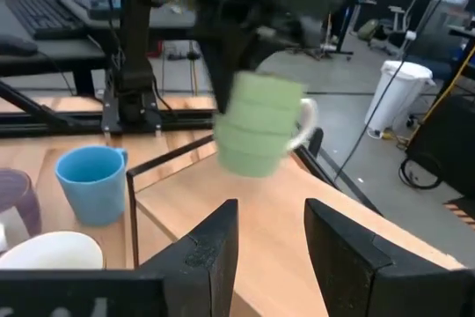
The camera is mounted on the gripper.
Q1. If the gripper traveled in a straight line from the camera to each object, which trip would be longer, the blue mug seen at (92, 165) or the green mug seen at (256, 126)?
A1. The blue mug

Q2. If the image were wrongly displayed as its mirror image, which way would one look from the green mug seen at (256, 126) to find the blue mug seen at (92, 165), left or right?
A2. Right

